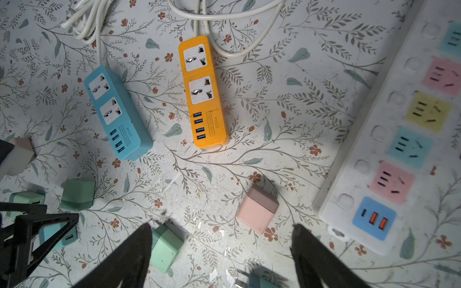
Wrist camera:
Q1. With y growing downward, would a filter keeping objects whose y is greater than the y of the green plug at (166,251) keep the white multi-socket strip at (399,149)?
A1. no

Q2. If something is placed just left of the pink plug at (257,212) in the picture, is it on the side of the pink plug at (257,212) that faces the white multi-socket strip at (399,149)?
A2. no

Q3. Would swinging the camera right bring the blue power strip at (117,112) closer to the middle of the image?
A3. no

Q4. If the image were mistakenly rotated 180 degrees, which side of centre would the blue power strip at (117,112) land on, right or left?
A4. right

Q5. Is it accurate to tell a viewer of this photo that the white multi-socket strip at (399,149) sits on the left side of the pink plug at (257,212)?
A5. no

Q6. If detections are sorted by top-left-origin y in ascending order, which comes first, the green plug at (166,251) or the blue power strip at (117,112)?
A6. the blue power strip

